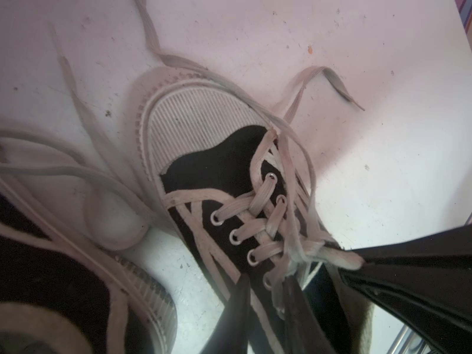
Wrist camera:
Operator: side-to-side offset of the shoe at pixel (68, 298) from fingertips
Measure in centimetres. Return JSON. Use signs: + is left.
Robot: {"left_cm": 7.5}
